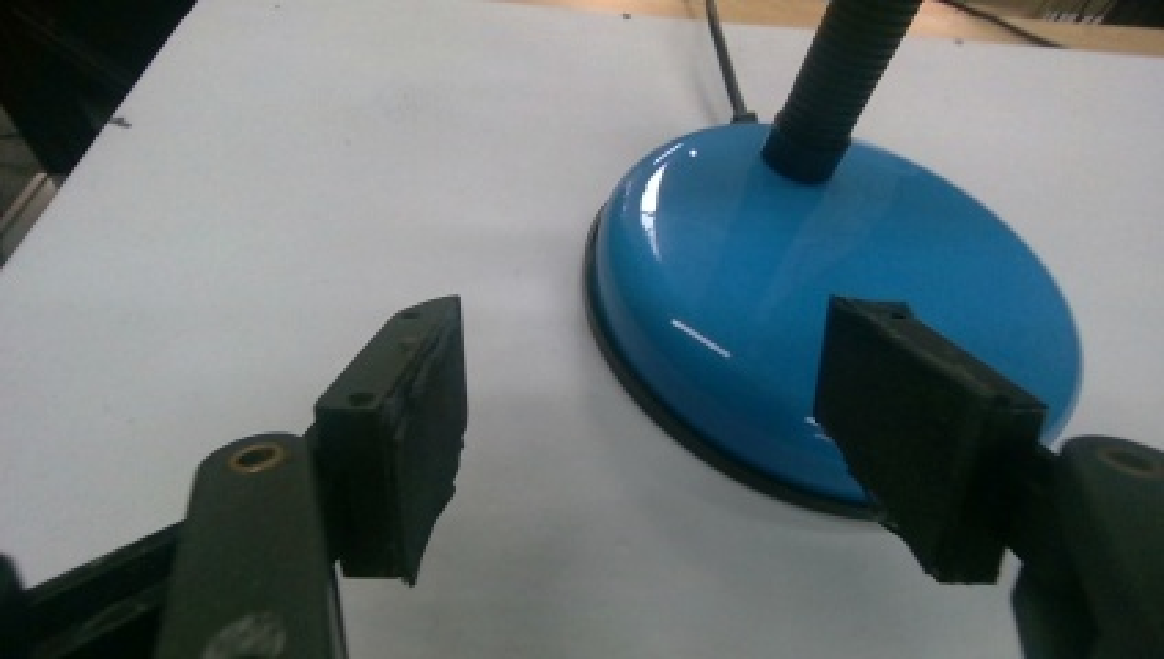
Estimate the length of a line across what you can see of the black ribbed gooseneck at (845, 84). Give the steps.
True size ≈ 2.1 cm
Endpoints: (803, 63), (870, 96)
Apparent size = sqrt((870 - 803)^2 + (96 - 63)^2) = 75 px
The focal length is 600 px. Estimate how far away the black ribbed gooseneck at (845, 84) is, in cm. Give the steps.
Depth = focal length * true size / apparent size = 600 * 2.1 / 75 = 16.8 cm
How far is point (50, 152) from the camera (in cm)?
119.7
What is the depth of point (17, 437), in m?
0.129
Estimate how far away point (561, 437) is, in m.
0.145
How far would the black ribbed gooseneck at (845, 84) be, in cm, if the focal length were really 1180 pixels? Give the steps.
Depth = focal length * true size / apparent size = 1180 * 2.1 / 75 = 33.0 cm
